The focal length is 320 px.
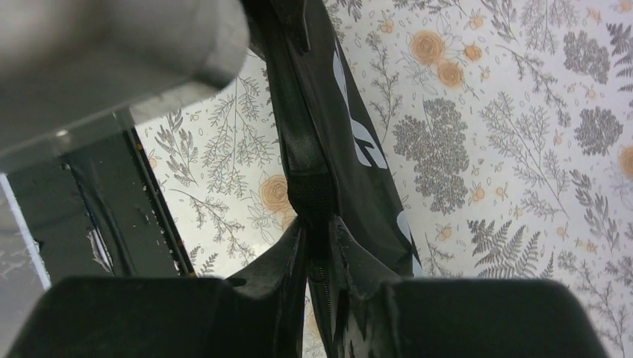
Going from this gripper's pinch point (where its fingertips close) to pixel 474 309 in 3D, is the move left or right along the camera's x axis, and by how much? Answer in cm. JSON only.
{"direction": "right", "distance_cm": 1.6}

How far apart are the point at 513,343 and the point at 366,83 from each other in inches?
14.07

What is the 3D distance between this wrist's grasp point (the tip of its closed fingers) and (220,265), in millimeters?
230

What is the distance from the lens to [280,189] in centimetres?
35.0

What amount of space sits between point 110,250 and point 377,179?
28.3cm

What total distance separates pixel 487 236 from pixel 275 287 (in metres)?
0.364

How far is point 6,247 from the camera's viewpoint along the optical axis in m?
0.322

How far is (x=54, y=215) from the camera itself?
32.5cm

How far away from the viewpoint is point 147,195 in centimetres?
33.8

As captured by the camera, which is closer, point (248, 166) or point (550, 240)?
point (248, 166)

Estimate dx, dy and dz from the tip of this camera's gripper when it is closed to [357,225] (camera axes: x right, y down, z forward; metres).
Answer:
(0.020, 0.004, 0.017)

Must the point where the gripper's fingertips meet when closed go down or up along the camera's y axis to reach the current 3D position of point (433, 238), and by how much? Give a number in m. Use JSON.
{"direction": "down", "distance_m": 0.044}

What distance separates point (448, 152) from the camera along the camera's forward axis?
0.367 meters

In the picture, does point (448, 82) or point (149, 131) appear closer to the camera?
point (149, 131)

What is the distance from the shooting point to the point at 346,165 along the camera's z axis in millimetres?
173

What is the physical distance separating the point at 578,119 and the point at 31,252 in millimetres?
623

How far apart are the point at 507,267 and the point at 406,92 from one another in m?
0.232

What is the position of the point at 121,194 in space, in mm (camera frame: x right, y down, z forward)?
(-207, 12, 335)

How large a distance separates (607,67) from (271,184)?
0.427m

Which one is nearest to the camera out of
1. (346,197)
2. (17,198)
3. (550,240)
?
(346,197)

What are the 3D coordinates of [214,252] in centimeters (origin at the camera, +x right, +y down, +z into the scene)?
(-11.1, 7.4, 34.2)

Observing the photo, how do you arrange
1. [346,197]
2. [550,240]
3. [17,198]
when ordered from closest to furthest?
[346,197] < [17,198] < [550,240]

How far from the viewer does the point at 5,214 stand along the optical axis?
32.4 cm

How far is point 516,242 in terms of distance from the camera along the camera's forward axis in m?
0.370

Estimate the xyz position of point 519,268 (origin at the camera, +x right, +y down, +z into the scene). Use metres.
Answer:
(0.230, 0.100, 0.369)

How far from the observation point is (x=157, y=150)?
13.41 inches

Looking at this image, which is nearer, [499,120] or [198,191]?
[198,191]
